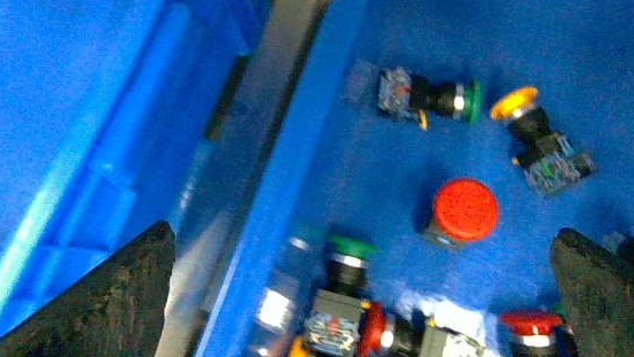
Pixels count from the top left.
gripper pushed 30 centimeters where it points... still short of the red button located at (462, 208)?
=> No.
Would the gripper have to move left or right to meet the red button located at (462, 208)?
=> Right, no doubt.
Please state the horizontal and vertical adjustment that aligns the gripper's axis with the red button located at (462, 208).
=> The gripper should go 7.5 centimeters right and 9.7 centimeters down.
